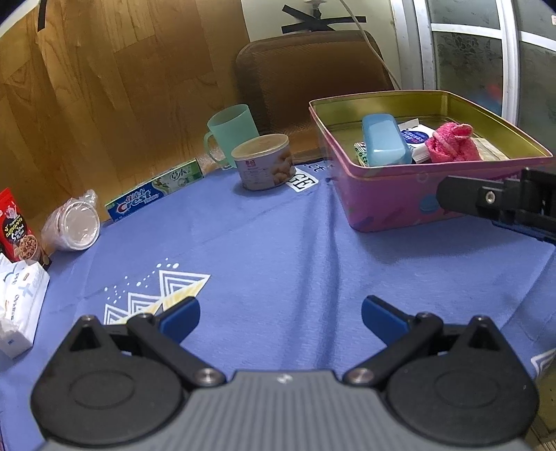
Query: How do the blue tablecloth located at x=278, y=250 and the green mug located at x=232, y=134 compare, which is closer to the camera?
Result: It's the blue tablecloth.
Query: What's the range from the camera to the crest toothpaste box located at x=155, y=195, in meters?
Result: About 0.434 m from the camera.
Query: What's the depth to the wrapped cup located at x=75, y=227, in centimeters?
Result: I'd estimate 33.7 cm.
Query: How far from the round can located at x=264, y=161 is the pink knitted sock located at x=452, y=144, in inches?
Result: It comes to 9.3 in.
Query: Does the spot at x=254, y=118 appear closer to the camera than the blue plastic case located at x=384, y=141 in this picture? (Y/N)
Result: N
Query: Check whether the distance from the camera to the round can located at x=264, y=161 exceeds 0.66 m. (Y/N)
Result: N
